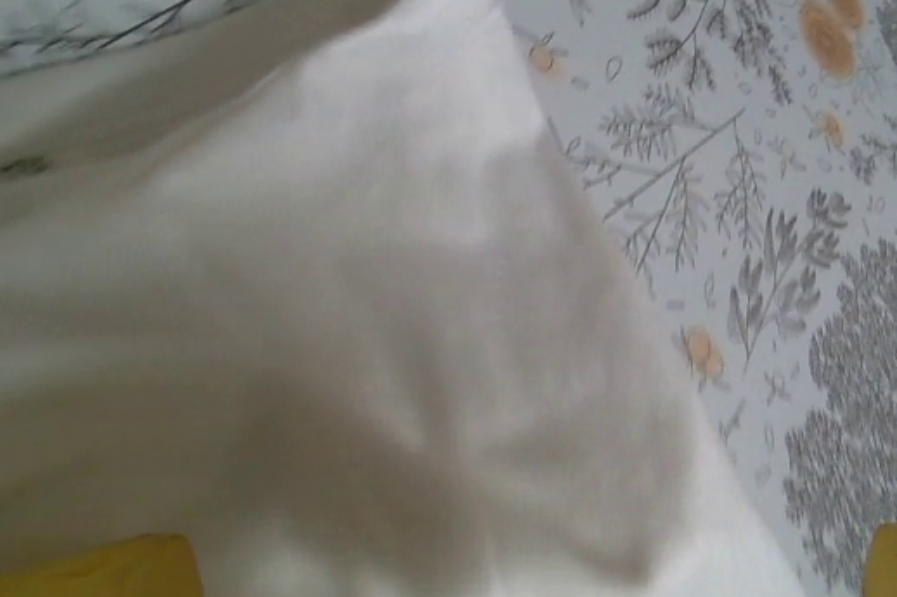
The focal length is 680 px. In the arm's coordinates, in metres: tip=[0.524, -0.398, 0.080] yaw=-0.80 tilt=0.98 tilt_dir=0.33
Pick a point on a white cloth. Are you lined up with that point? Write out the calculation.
White cloth: at (392, 329)
Spot straight below the gripper: (425, 567)
Offset right in the picture ≈ -0.008 m
Offset up in the picture ≈ 0.047 m
Picture right, in the arm's axes = (cos(yaw), sin(yaw)) = (cos(-0.80), sin(-0.80)) = (0.697, -0.717)
Picture up, in the arm's axes = (-sin(yaw), cos(yaw)) = (0.717, 0.697)
Move = offset right × picture right + offset up × picture up = -0.008 × (0.697, -0.717) + 0.047 × (0.717, 0.697) = (0.028, 0.038) m
Target = tip + move = (0.524, -0.398) + (0.028, 0.038) = (0.552, -0.360) m
Length of the move = √(0.028² + 0.038²) = 0.047 m
Lined up (within 0.02 m)? 0.047 ≥ 0.02, so no
